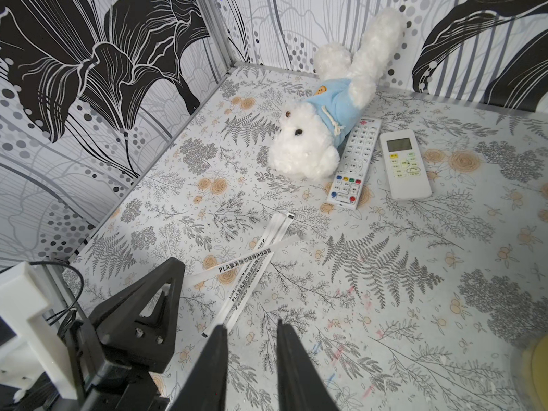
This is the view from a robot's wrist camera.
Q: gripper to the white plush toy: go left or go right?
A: right
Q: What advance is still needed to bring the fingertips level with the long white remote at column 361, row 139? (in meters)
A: approx. 0.370 m
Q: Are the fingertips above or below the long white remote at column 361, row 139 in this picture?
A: below
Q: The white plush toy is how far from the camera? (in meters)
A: approx. 0.382 m
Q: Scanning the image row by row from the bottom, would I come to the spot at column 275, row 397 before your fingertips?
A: yes
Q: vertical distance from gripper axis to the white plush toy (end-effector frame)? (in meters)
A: up 0.035 m
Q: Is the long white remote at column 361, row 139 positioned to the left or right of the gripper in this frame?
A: right
